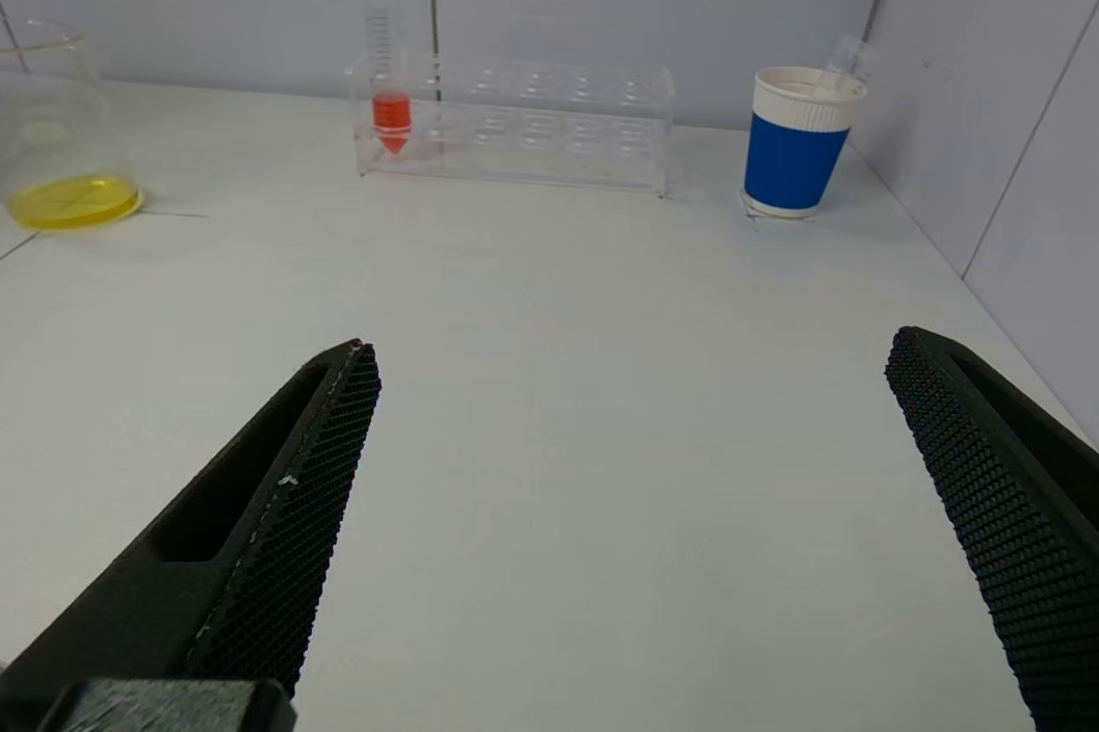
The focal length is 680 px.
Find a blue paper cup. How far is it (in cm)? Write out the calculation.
Location: (800, 121)
Opposite edges: (796, 217), (812, 68)
Apparent span = √((812 − 796)² + (217 − 68)²) = 150 px
Actual span ≈ 11.0 cm
Depth = focal length × actual span ÷ apparent span = 680 × 11.0 ÷ 150 = 49.9 cm
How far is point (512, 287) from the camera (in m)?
0.404
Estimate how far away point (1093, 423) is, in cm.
33.4
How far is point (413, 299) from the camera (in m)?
0.386
